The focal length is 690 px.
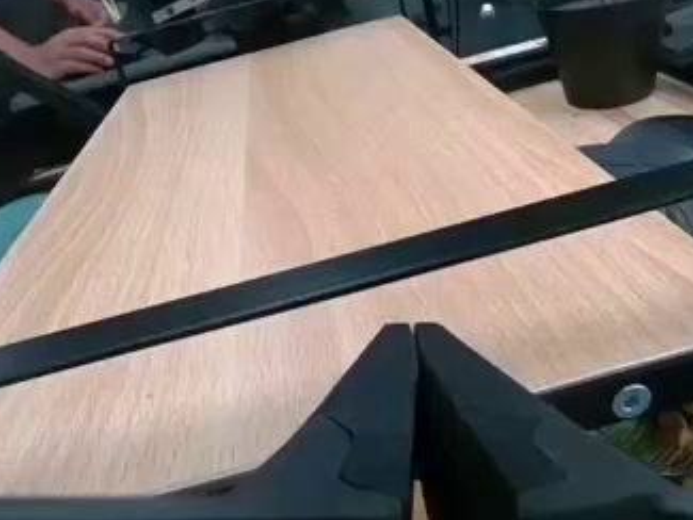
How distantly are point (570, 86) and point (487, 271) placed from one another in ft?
1.815

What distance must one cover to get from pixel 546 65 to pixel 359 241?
63.9 centimetres

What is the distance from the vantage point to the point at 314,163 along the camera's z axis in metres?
0.251

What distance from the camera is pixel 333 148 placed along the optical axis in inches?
10.22

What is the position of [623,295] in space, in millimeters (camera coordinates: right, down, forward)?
(58, 7, 145)

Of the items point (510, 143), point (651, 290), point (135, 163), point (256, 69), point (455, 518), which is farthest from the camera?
point (256, 69)

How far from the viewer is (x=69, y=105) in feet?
2.321

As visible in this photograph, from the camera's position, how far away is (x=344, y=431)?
2.76 inches

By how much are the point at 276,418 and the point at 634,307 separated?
7.6 cm

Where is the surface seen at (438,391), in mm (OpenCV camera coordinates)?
(11, 16, 84)

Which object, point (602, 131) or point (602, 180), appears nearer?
point (602, 180)

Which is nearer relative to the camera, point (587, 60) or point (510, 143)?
point (510, 143)

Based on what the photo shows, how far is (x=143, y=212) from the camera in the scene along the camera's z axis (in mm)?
253

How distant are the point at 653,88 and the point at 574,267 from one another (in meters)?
0.572

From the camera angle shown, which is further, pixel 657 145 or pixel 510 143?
pixel 657 145

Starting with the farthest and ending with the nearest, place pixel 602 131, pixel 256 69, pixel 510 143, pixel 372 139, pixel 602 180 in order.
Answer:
pixel 602 131 > pixel 256 69 > pixel 372 139 > pixel 510 143 > pixel 602 180

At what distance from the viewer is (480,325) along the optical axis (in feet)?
0.481

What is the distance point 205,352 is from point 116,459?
0.031 meters

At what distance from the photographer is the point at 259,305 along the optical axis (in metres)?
0.122

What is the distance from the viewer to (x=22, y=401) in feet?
0.515

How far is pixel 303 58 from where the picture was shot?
1.346 feet

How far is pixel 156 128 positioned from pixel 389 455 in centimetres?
31.8

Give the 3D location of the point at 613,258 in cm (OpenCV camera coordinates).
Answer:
(6.0, 0.0, 15.6)
